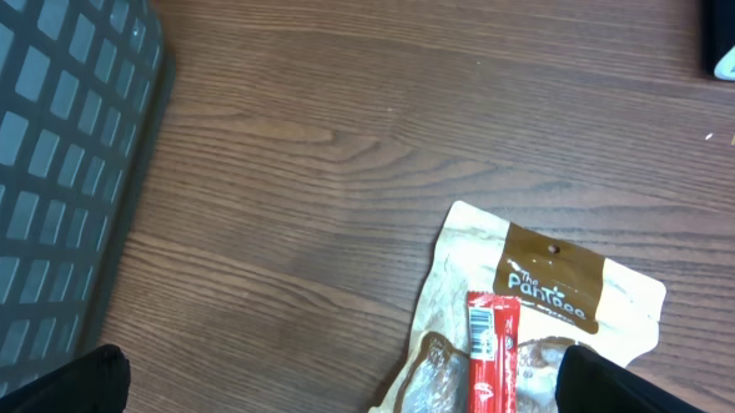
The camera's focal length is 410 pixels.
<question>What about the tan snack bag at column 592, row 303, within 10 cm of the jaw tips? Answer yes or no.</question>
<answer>no</answer>
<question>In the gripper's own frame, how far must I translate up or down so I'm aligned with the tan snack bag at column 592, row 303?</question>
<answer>9.4 cm down</answer>
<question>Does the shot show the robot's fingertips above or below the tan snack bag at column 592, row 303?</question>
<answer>below</answer>
